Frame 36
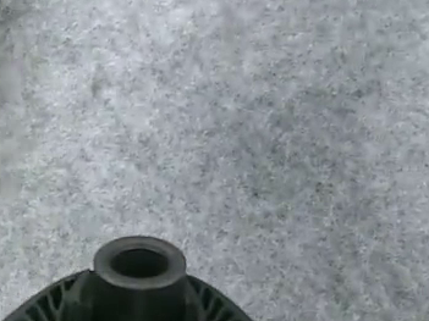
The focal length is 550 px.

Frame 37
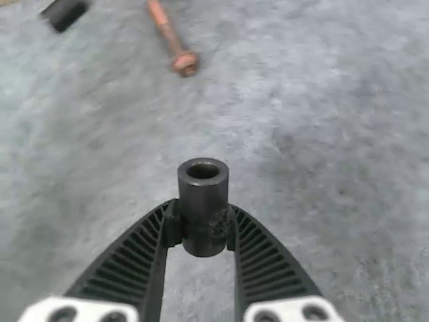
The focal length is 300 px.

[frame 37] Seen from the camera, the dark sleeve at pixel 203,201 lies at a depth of 111 mm.
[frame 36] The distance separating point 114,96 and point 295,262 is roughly 103 mm.
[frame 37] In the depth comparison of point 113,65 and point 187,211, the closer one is point 187,211.
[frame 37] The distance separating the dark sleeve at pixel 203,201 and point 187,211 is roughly 8 mm.
